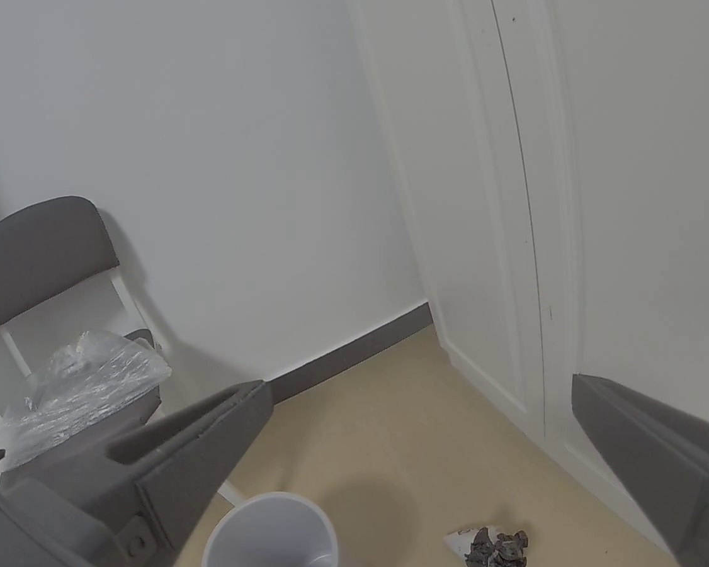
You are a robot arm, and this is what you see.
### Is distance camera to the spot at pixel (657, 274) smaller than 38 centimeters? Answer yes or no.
yes

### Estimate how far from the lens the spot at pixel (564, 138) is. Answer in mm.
235 millimeters

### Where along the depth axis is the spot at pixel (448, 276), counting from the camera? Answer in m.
0.635 meters

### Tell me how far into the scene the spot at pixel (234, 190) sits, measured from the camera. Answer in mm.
786 millimeters

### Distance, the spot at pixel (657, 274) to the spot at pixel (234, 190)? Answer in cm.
84.0 centimeters

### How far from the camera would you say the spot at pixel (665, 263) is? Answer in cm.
19.3 centimeters

